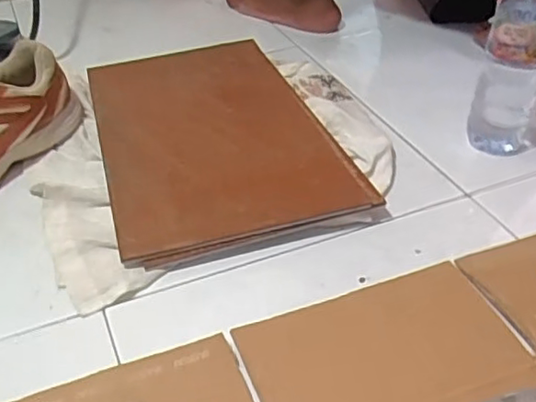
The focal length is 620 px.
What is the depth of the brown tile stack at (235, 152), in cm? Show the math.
Endpoints: (118, 251), (385, 200)
Physical size ≈ 33.3 cm
Apparent size = √((385 − 118)² + (251 − 200)²) = 272 px
Distance from the camera = focal length × physical size ÷ apparent size = 620 × 33.3 ÷ 272 = 75.9 cm
